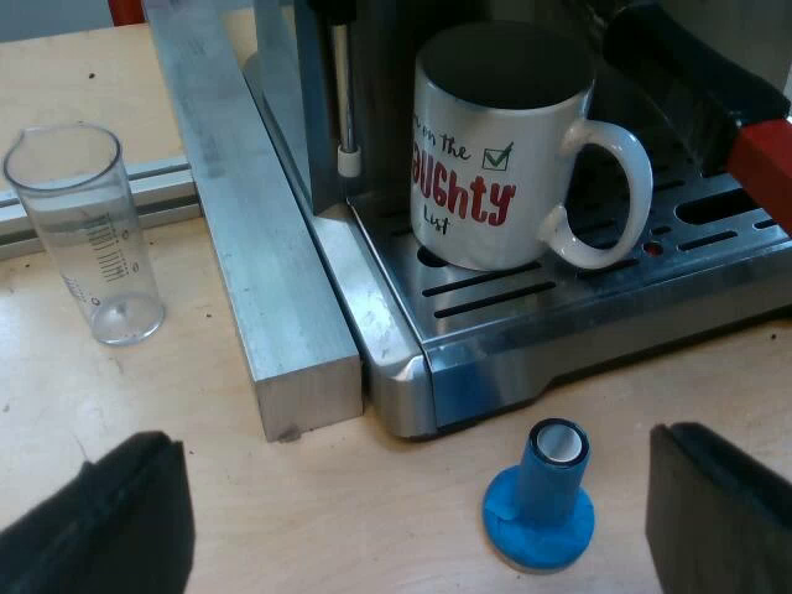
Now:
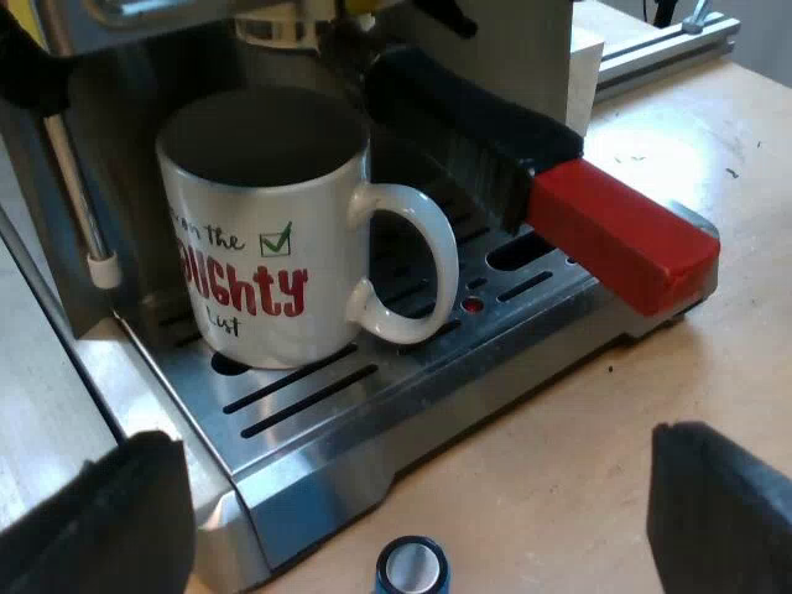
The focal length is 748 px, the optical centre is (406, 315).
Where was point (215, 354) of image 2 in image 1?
[421, 247]
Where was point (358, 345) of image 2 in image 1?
[541, 264]
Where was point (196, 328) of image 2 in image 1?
[409, 223]
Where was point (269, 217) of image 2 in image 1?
[496, 135]
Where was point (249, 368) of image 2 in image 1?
[446, 264]
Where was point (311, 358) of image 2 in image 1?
[498, 266]
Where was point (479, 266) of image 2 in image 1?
[667, 215]
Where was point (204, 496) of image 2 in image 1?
[399, 354]
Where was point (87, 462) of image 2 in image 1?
[312, 310]
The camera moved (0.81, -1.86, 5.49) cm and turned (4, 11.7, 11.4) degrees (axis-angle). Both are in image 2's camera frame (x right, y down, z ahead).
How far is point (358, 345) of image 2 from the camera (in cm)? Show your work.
Match in image 1: (541, 264)
Lens distortion: small
Corrected for the turn = (541, 264) rotated by (-4, -11.7, -11.4) degrees = (380, 306)
Shift in y = 306 − 345 = -39 px
Pixels from centre = 306 − 315 = -9 px
Depth = (focal length × move down − pixels from centre × move ahead) ÷ shift = (748 × (-1.86) − (-9) × 5.49) ÷ (-39) = (-1391.28 − (-49.41)) ÷ (-39) = -1341.87 ÷ (-39) = 34.4 cm
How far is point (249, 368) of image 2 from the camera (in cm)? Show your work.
Match in image 1: (446, 264)
Lens distortion: small
Corrected for the turn = (446, 264) rotated by (-4, -11.7, -11.4) degrees = (288, 324)
Shift in y = 324 − 368 = -44 px
Pixels from centre = 324 − 315 = 9 px
Depth = (focal length × move down − pixels from centre × move ahead) ÷ shift = (748 × (-1.86) − 9 × 5.49) ÷ (-44) = (-1391.28 − 49.41) ÷ (-44) = -1440.69 ÷ (-44) = 32.7 cm
